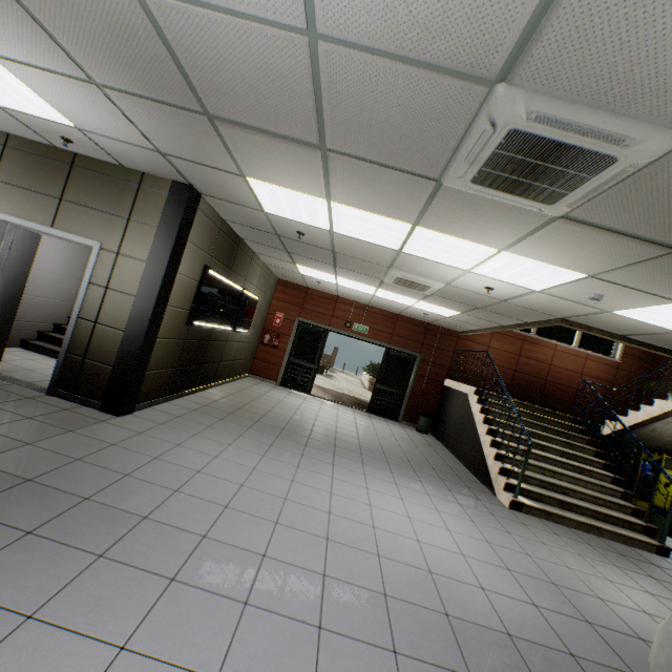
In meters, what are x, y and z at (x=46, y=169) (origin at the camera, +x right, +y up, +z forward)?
(-4.03, 2.32, 4.68)

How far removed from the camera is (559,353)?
10562mm

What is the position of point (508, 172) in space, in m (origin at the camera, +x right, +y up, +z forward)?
(1.18, 1.12, 2.30)

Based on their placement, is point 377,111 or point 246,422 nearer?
point 377,111

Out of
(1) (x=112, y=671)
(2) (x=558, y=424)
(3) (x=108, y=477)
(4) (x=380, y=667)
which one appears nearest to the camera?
(1) (x=112, y=671)

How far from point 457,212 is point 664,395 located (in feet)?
36.5

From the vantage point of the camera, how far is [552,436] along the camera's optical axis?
7297 millimetres

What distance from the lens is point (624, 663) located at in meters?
2.68

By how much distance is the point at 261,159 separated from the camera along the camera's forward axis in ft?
10.7

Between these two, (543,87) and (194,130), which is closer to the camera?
(543,87)

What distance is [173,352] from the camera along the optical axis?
18.1ft

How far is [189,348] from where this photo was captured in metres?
6.02

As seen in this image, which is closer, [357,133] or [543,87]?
[543,87]

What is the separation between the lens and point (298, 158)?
3045 millimetres

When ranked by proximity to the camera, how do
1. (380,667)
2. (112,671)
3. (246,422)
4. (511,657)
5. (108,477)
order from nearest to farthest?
1. (112,671)
2. (380,667)
3. (511,657)
4. (108,477)
5. (246,422)

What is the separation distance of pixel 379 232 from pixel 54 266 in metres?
6.46

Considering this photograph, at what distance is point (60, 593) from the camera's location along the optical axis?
1.87 metres

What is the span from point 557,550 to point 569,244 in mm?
4008

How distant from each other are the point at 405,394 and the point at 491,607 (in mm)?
7985

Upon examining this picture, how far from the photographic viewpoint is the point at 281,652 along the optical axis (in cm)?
192

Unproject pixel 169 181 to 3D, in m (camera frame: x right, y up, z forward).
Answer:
(-2.30, 2.14, 4.64)

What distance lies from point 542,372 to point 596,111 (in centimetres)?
1048

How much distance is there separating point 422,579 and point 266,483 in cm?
187
